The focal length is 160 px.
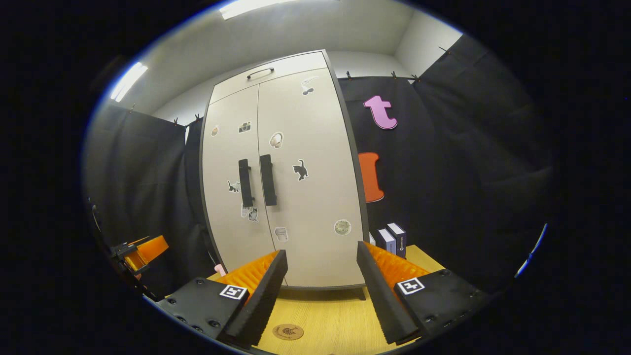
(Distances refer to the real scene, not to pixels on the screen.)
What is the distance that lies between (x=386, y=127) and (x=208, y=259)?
1.72m

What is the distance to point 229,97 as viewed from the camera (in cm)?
44.9

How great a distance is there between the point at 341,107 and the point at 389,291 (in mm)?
443

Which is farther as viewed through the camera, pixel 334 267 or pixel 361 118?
pixel 361 118

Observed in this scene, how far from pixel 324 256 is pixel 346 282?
0.409 ft

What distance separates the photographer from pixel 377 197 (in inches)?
32.74

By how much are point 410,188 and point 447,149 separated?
39.6cm

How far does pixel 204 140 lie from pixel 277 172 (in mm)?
346

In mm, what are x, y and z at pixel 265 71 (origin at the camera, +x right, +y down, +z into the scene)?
(-193, -475, 439)

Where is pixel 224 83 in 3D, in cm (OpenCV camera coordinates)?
(-39.5, -48.0, 46.7)

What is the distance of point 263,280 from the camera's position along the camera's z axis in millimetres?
86

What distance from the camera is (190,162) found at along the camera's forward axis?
3.087 ft

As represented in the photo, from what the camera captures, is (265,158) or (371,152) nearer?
(265,158)

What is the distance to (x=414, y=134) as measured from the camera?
787 millimetres

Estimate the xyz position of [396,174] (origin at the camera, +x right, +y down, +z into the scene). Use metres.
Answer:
(0.454, -0.042, 0.811)

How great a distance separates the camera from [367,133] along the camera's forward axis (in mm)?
827

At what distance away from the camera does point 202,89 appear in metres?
1.08

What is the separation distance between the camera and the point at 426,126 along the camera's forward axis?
0.77 m

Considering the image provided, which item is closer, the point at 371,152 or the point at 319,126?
the point at 319,126

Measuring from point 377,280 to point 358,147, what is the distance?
831mm

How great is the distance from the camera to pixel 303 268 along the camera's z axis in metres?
0.38
